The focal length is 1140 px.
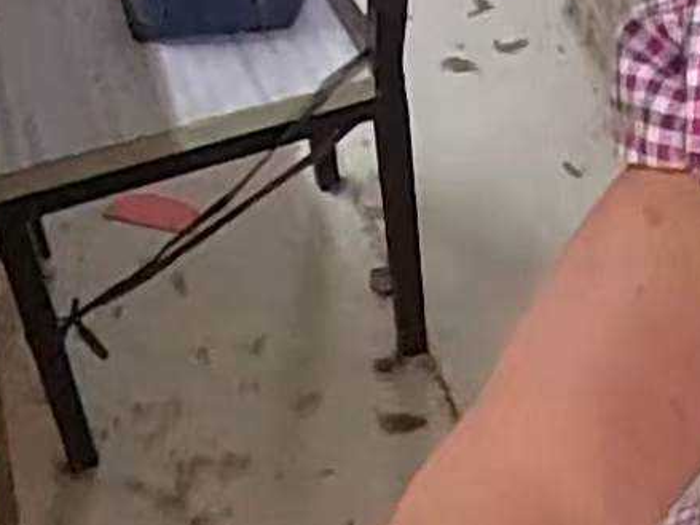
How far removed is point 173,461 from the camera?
1.24 metres

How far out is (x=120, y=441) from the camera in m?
1.25

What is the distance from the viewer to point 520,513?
244 millimetres

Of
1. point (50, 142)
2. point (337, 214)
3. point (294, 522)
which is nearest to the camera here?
point (50, 142)

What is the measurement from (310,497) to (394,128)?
420 millimetres

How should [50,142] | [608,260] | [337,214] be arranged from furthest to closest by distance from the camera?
1. [337,214]
2. [50,142]
3. [608,260]

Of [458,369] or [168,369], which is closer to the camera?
[168,369]

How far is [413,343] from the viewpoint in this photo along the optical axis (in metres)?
1.27

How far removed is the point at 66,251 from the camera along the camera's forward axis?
4.480 ft

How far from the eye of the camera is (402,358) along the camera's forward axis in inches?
50.31

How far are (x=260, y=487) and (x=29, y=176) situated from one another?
0.45 meters

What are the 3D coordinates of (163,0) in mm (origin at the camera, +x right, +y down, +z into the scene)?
(-166, -233, 1011)

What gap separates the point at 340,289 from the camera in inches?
53.64

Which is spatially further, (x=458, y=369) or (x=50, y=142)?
(x=458, y=369)

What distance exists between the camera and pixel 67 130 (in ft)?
3.19

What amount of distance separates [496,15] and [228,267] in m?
0.66

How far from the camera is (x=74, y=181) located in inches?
38.28

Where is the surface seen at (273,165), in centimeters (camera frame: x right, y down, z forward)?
(-7.3, -9.3, 108.4)

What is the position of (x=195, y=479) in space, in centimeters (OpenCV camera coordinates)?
(-16.4, 23.0, 123.6)

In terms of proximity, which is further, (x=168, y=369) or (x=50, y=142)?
(x=168, y=369)

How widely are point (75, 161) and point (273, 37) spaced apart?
21.3 centimetres

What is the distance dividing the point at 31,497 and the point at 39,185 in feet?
1.24

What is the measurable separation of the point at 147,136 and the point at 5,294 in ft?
0.69
